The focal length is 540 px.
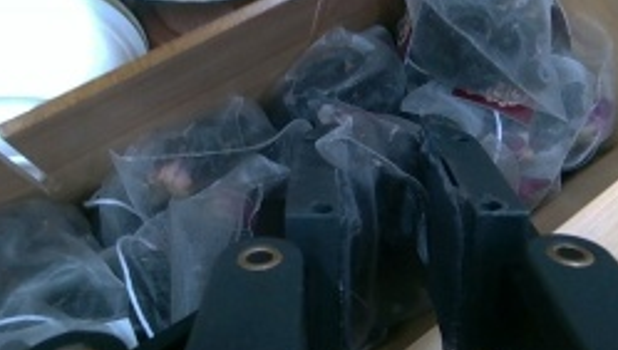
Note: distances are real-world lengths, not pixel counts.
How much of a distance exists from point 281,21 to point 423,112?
39 millimetres

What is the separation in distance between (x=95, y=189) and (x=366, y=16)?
7.5 centimetres

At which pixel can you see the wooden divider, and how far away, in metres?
[179,85], 0.111 metres

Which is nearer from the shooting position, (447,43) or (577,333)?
(577,333)

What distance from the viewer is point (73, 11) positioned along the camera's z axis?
0.389ft

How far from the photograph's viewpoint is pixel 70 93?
0.315 feet

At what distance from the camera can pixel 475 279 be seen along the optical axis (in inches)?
2.89

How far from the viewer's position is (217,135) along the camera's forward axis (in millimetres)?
126

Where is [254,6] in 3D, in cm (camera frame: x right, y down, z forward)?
(-1.1, -3.4, 10.6)

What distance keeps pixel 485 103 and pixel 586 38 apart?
0.139 ft

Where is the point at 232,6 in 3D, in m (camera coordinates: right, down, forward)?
(-0.019, -0.042, 0.131)

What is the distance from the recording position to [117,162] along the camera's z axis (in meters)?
0.116

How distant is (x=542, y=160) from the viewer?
0.123 meters

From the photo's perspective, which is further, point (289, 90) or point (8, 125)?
point (289, 90)

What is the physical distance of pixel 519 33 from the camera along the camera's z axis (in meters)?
0.117

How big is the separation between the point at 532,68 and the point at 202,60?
0.244 feet

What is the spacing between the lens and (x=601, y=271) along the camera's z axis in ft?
0.208

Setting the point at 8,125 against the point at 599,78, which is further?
the point at 599,78
